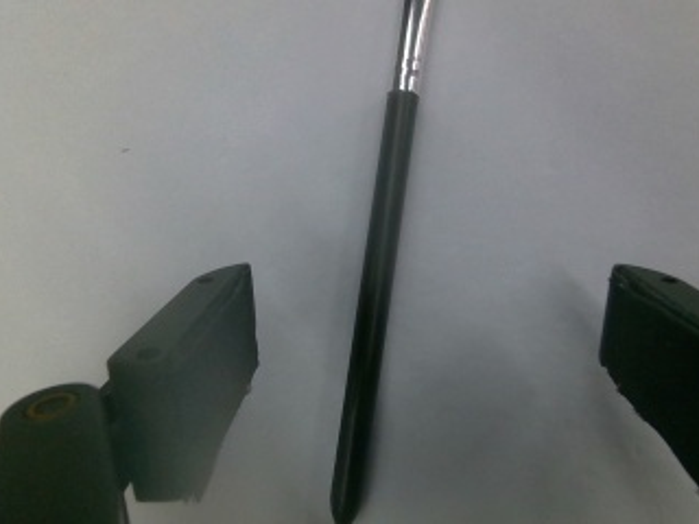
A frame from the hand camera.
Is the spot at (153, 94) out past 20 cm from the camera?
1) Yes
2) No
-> 2
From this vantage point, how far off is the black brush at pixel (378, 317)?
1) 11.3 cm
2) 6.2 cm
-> 1
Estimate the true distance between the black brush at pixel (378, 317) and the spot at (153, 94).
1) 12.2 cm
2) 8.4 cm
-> 2
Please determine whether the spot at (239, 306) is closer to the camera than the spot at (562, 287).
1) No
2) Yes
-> 2
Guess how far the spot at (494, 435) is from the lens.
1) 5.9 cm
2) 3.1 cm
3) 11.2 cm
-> 3
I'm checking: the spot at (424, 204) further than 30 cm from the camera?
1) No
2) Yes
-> 1
